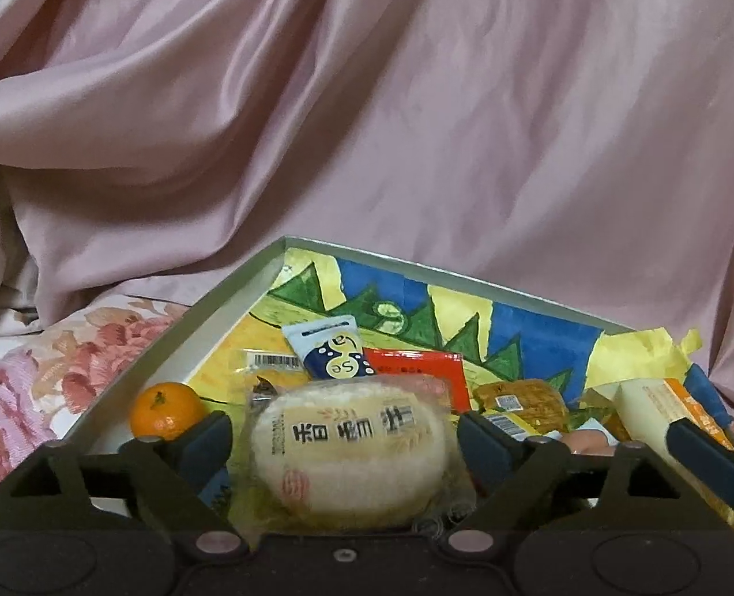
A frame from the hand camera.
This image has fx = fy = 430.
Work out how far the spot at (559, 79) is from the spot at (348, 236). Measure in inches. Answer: ~10.4 in
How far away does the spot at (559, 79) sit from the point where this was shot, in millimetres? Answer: ~337 mm
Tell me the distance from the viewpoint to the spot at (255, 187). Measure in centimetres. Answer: ~34.5 cm
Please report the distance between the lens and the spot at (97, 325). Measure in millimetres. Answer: ~244 mm
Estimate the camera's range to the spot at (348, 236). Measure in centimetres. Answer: ~43.2 cm
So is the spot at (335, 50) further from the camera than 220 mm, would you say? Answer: yes
